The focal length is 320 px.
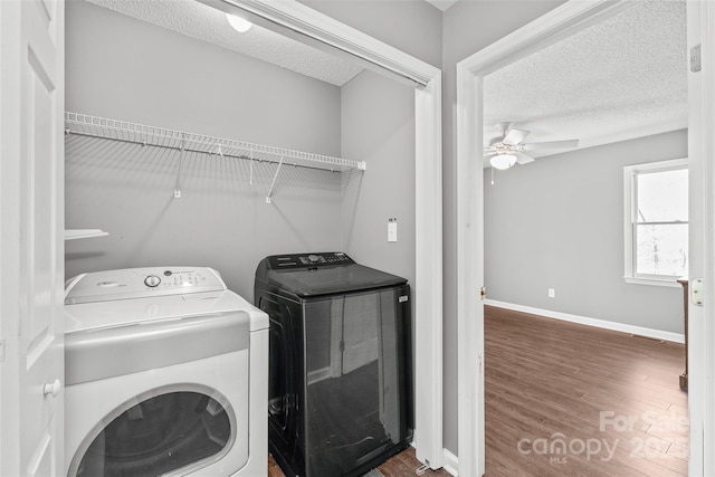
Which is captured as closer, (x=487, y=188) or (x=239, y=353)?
(x=239, y=353)

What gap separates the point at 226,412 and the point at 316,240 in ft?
4.47

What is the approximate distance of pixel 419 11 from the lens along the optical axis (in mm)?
1604

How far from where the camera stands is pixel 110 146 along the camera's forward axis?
1676 mm

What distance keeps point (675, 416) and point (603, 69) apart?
2487mm

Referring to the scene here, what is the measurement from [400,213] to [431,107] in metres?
0.61

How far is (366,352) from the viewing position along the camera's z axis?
163 cm

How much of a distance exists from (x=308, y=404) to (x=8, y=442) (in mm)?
1107

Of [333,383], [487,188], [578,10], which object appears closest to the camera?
[578,10]

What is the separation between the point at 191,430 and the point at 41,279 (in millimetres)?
774

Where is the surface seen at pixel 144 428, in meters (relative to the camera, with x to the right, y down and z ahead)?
(-0.71, 0.63, 1.06)

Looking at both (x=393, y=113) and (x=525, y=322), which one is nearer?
(x=393, y=113)

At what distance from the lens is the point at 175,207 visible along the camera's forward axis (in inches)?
73.1

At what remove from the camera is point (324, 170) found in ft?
7.89

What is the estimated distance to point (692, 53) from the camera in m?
0.92

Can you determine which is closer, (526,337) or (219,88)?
(219,88)

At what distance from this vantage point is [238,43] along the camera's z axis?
198cm

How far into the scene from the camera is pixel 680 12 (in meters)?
1.74

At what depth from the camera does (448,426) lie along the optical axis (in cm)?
165

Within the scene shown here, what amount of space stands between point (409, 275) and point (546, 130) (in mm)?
3101

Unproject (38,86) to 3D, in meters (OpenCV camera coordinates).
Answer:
(-0.66, -0.31, 0.65)

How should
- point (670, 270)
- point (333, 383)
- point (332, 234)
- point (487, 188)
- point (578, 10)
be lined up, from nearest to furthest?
point (578, 10) < point (333, 383) < point (332, 234) < point (670, 270) < point (487, 188)

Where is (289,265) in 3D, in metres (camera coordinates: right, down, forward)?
(-0.41, 0.16, 1.91)
